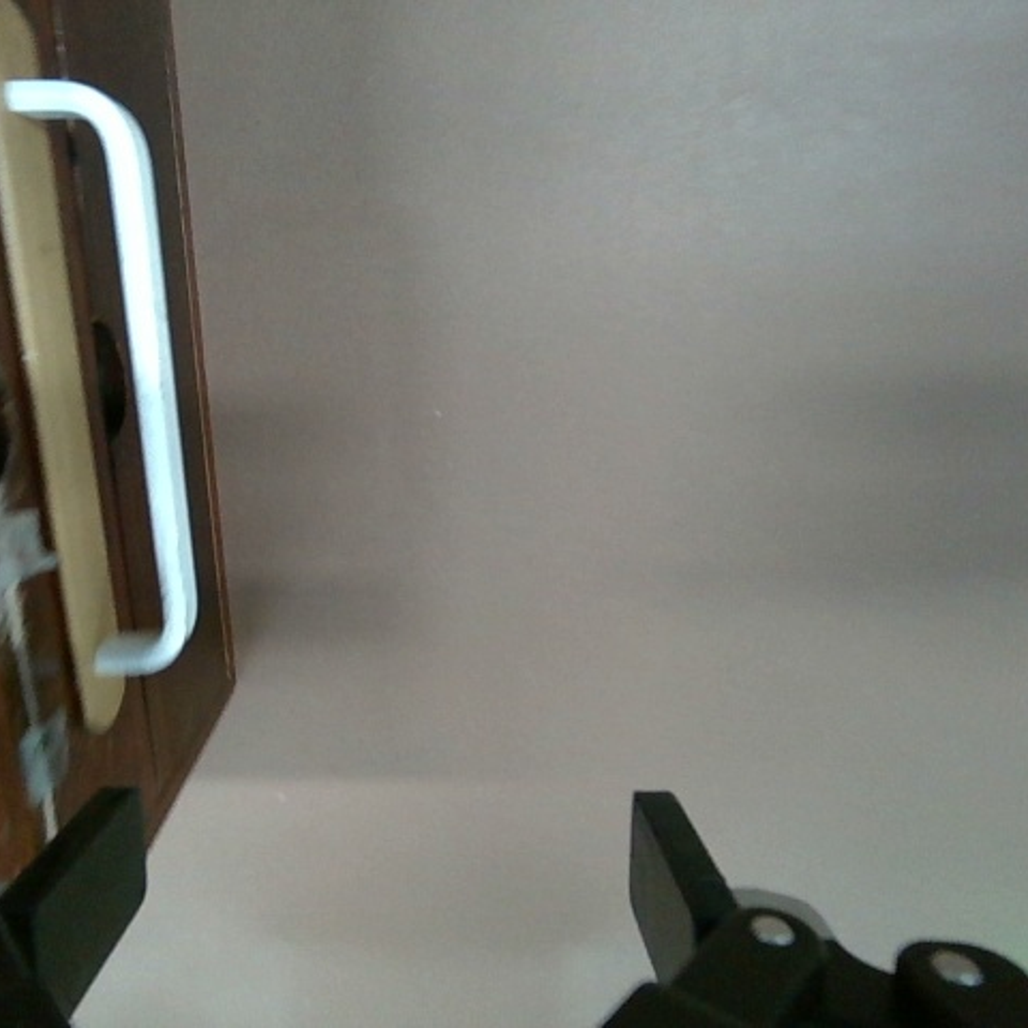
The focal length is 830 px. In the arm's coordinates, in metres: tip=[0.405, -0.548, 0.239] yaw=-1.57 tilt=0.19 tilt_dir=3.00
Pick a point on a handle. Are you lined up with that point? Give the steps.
Handle: at (35, 97)
Spot straight below the gripper: (430, 514)
Offset right in the picture ≈ -0.093 m
Offset up in the picture ≈ 0.155 m
Picture right, in the arm's axes = (cos(yaw), sin(yaw)) = (cos(-1.57), sin(-1.57)) = (0.001, -1.000)
Picture up, in the arm's axes = (-sin(yaw), cos(yaw)) = (1.000, 0.001)
Move = offset right × picture right + offset up × picture up = -0.093 × (0.001, -1.000) + 0.155 × (1.000, 0.001) = (0.155, 0.093) m
Goal = tip + move = (0.405, -0.548) + (0.155, 0.093) = (0.560, -0.455) m
Distance to move = √(0.155² + 0.093²) = 0.181 m
Lined up (within 0.02 m)? 0.181 ≥ 0.02, so no
